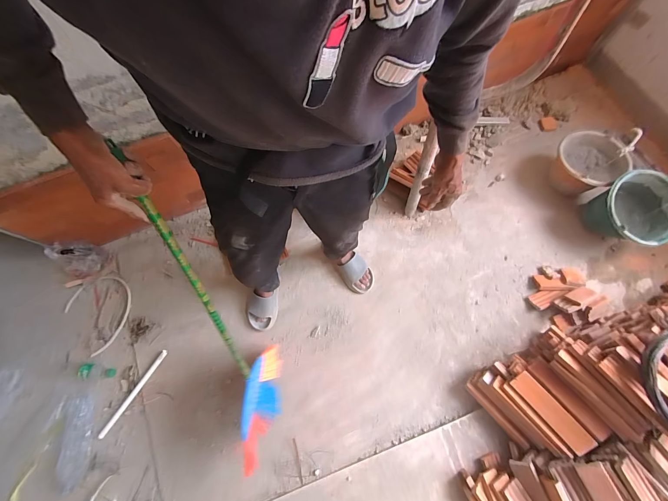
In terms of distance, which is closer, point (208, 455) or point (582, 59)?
point (208, 455)

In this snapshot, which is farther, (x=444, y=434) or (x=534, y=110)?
(x=534, y=110)

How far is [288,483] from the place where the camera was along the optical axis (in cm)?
96.4

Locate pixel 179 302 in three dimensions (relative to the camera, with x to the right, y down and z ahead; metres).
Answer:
(-0.643, 0.216, 1.197)

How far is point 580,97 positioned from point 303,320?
1.567 metres

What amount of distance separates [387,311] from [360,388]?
0.983ft

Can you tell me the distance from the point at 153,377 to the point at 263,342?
1.418ft

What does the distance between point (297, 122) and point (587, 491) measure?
1.136 meters

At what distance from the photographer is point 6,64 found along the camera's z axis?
0.310m

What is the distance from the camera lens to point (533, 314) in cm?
107.5

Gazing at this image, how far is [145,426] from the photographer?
1.052m

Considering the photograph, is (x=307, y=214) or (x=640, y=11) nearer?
(x=307, y=214)

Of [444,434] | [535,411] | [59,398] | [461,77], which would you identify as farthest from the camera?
[59,398]

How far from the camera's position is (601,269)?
1138mm

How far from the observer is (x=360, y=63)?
21.0cm

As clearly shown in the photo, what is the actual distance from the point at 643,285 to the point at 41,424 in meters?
2.262

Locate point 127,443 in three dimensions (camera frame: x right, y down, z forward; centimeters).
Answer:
(-74.5, 69.5, 103.7)

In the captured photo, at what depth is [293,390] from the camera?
106.1cm

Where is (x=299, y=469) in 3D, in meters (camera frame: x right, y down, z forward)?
(-0.117, 0.742, 0.977)

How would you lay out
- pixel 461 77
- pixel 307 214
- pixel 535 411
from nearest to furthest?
pixel 461 77
pixel 307 214
pixel 535 411

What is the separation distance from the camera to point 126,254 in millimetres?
1268

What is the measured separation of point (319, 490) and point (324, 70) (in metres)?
1.187

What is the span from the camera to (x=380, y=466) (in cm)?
95.6
